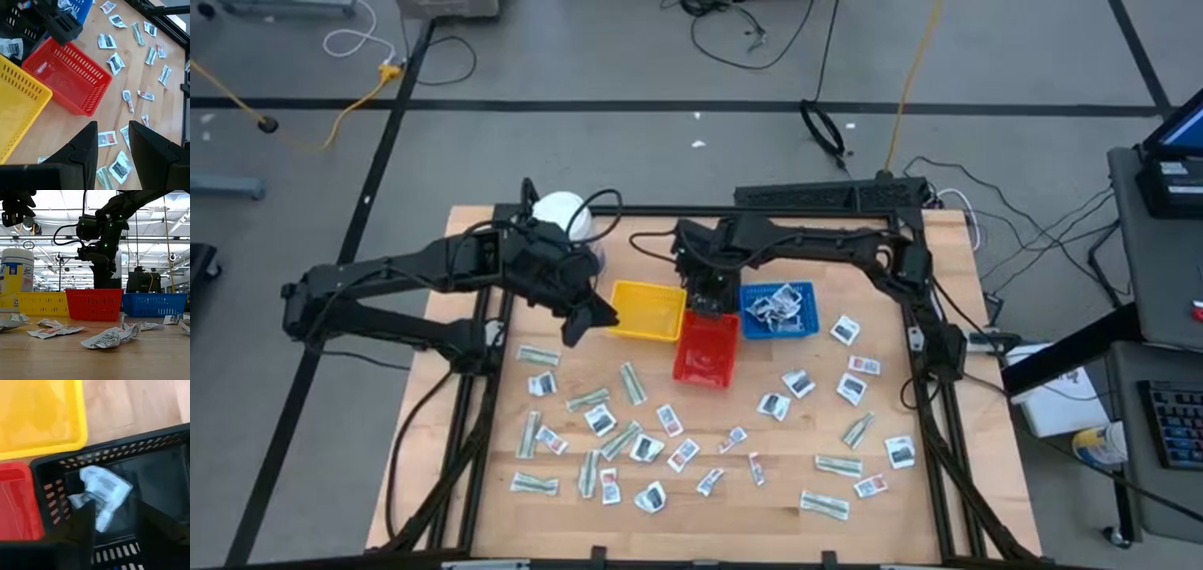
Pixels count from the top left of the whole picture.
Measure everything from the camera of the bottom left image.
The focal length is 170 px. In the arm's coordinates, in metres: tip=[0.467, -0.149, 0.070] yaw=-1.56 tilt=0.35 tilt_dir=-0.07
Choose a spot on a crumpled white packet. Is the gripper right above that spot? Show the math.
Crumpled white packet: pixel (101, 491)
Spot straight below the gripper: (106, 495)
Offset right in the picture ≈ -0.005 m
Offset up in the picture ≈ 0.004 m
Picture right, in the arm's axes = (cos(yaw), sin(yaw)) = (cos(-1.56), sin(-1.56)) = (0.011, -1.000)
Picture up, in the arm's axes = (-sin(yaw), cos(yaw)) = (1.000, 0.011)
Move = offset right × picture right + offset up × picture up = -0.005 × (0.011, -1.000) + 0.004 × (1.000, 0.011) = (0.004, 0.005) m
Goal = tip + move = (0.467, -0.149) + (0.004, 0.005) = (0.471, -0.144) m
Distance to move = √(0.004² + 0.005²) = 0.006 m
Lined up (within 0.02 m)? 0.006 < 0.02, so yes
